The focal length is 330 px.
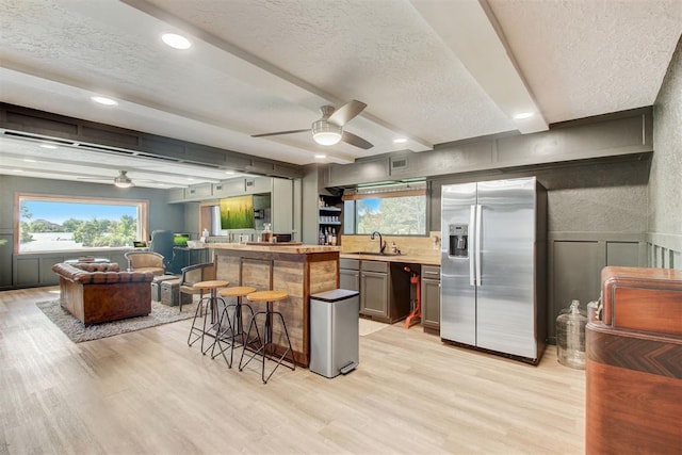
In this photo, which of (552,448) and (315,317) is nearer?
(552,448)

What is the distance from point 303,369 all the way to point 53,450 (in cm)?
184

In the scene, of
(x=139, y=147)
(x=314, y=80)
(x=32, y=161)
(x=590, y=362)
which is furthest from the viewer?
(x=32, y=161)

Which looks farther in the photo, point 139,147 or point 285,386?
point 139,147

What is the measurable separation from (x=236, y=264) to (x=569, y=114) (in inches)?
158

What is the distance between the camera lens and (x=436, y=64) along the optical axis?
2.37 m

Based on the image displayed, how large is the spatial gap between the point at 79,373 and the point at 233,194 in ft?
16.5

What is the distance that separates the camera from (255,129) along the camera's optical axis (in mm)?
3953

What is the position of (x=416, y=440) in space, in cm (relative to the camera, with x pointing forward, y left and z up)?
(213, -49, -139)

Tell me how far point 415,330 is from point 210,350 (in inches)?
103

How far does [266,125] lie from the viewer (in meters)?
3.78

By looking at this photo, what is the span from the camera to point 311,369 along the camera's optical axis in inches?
125

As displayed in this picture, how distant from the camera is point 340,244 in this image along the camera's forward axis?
20.4 feet

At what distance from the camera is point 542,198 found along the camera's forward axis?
3807 mm

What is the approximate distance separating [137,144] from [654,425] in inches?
191

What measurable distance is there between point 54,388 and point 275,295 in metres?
2.00

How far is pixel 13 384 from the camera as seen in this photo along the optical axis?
113 inches

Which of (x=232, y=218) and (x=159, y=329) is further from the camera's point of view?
(x=232, y=218)

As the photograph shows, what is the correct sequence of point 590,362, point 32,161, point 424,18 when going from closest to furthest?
point 590,362
point 424,18
point 32,161

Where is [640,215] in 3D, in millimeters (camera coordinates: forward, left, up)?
(3461, -3179, 124)

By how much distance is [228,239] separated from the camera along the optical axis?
27.3 ft

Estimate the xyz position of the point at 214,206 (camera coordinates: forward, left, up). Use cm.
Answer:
(906, 350, 59)

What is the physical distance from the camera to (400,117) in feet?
11.4
